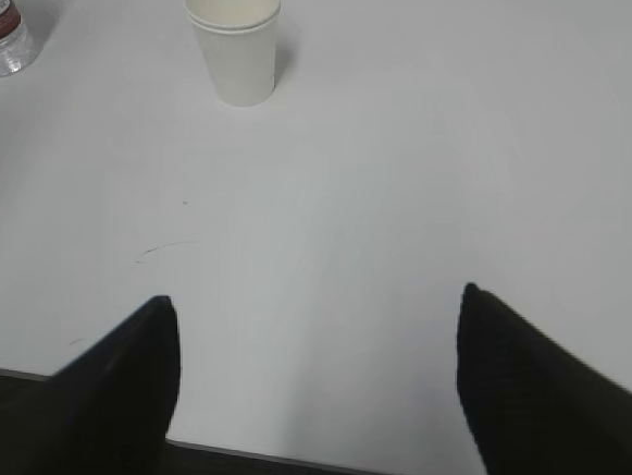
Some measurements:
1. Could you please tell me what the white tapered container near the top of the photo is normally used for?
Holding drinks
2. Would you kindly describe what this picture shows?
A pale tabletop with a few dark marks is seen from above, with a white cup near the top, part of a clear object in the top left corner, and two dark gripper fingers at the bottom.
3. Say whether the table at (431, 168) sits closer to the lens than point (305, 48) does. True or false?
True.
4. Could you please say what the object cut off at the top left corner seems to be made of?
It seems to be made of clear glass or plastic.
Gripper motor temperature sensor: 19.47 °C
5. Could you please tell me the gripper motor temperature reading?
The gripper motor temperature reading is 19.47 °C.
